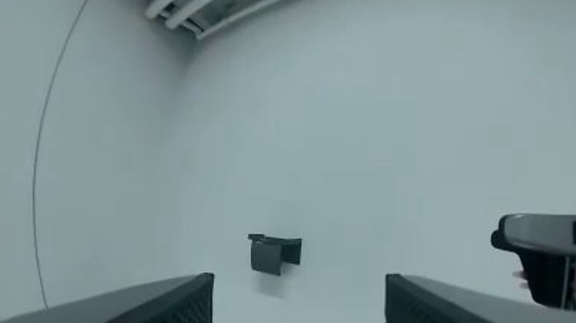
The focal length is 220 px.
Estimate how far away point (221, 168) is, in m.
1.12
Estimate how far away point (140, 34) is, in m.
1.31
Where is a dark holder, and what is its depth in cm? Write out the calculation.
Position in the image: (270, 252)
Edge pixels: (251, 254), (300, 254)
Size in the image = 300 − 251 = 49 px
Physical size ≈ 18.1 cm
Distance = focal length × physical size ÷ size in the image = 220 × 18.1 ÷ 49 = 81.3 cm
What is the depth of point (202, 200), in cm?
113.1
